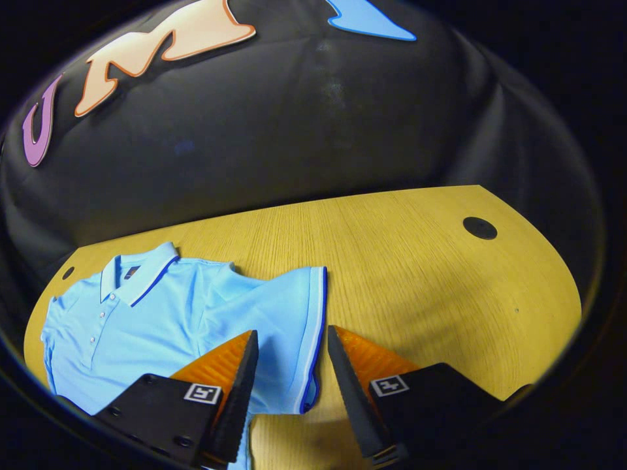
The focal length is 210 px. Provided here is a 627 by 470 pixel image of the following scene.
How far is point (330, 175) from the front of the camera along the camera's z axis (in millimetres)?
405

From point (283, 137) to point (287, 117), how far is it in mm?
49

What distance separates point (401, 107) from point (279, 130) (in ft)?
0.772

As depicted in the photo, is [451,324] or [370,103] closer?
[451,324]

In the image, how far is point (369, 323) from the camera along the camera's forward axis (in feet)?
0.632

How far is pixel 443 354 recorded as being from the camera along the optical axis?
0.140m

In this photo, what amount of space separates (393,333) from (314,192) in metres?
0.354

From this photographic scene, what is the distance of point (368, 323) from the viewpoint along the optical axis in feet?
0.633

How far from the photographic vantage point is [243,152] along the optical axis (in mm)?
385

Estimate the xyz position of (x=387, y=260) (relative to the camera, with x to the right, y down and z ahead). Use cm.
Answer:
(10.0, 3.8, 26.6)

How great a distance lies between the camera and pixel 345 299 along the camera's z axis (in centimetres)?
22.6

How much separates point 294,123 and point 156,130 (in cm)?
29.6

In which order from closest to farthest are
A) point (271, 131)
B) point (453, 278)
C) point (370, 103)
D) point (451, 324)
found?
point (451, 324)
point (453, 278)
point (370, 103)
point (271, 131)

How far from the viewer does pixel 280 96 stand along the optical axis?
30.1 centimetres

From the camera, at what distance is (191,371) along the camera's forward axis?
0.235 ft

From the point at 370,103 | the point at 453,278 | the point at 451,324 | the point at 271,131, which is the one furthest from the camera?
the point at 271,131

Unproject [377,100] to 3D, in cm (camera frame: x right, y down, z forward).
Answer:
(11.5, -25.3, 26.7)

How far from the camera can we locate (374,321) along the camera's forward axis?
194 millimetres

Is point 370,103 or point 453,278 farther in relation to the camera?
point 370,103

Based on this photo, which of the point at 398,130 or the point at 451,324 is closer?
the point at 451,324

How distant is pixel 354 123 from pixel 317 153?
99 millimetres

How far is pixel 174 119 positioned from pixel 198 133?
0.070 m

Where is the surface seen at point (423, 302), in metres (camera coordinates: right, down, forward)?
(0.125, 0.083, 0.198)
